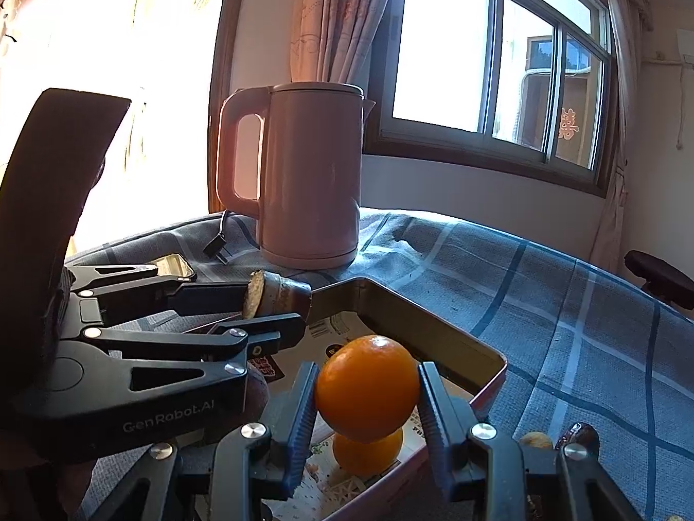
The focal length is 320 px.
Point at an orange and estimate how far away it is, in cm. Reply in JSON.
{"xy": [368, 383], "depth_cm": 9.9}
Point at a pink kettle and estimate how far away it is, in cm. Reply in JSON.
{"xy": [305, 209], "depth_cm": 36.8}
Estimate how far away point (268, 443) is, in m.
0.074
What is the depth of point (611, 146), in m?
1.532
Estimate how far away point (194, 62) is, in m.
0.752
